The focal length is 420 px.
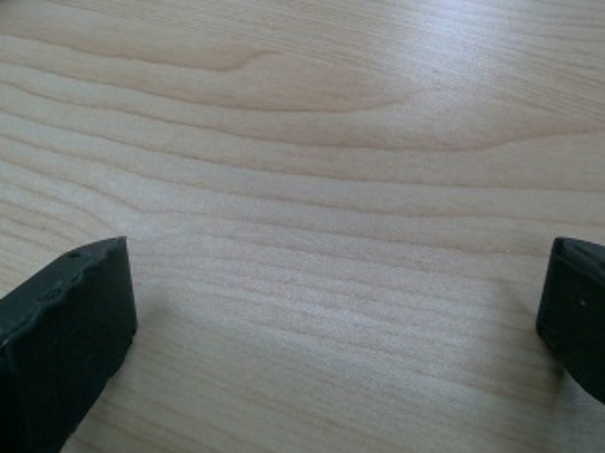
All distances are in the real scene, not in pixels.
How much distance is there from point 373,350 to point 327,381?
0.012 meters

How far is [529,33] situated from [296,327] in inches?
5.01

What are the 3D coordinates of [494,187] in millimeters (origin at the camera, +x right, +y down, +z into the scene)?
(52, -11, 114)

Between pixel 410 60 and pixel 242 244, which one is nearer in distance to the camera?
pixel 242 244

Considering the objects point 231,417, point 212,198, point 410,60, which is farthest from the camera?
point 410,60

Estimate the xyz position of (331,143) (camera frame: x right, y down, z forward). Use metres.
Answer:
(0.008, -0.024, 0.120)

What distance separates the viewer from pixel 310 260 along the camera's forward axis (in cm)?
10.4

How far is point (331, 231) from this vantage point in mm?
108

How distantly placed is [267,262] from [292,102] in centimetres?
5.3

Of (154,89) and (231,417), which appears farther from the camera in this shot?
(154,89)

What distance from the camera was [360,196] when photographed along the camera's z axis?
113 millimetres

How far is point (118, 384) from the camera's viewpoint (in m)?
0.091

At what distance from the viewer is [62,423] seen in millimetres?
60

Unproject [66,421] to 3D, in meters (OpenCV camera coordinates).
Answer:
(-0.035, 0.029, 0.061)

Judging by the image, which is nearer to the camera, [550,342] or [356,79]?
[550,342]

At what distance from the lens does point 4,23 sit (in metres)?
0.144

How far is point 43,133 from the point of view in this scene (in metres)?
0.122

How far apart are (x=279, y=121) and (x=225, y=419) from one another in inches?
3.19

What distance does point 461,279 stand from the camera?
0.335 ft

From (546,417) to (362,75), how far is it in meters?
0.104

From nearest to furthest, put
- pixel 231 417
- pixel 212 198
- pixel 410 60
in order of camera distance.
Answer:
pixel 231 417 < pixel 212 198 < pixel 410 60

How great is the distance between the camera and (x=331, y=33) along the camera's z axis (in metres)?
0.142

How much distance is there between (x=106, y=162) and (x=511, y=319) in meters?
0.114
